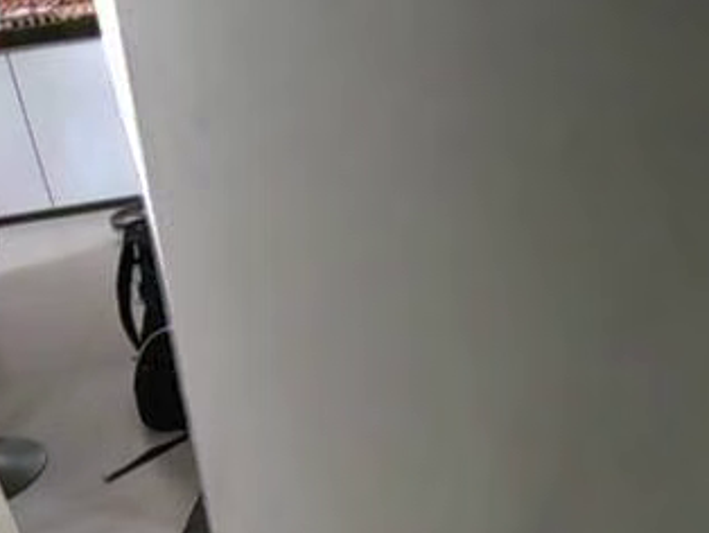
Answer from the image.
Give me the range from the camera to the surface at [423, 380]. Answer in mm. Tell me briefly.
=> In camera coordinates, the surface at [423, 380] has a depth of 52 mm.
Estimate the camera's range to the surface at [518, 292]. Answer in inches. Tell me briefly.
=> The distance from the camera to the surface at [518, 292] is 2.0 in.
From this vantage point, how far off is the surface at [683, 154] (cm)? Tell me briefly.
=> Along the camera's viewing axis, the surface at [683, 154] is 4.9 cm out.
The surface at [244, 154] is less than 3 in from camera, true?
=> Yes
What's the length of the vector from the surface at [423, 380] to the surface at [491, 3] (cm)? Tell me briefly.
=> Measured in 3D, the distance from the surface at [423, 380] to the surface at [491, 3] is 2.1 cm.
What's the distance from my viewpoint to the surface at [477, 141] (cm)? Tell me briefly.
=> From where the picture was taken, the surface at [477, 141] is about 5.0 cm away.
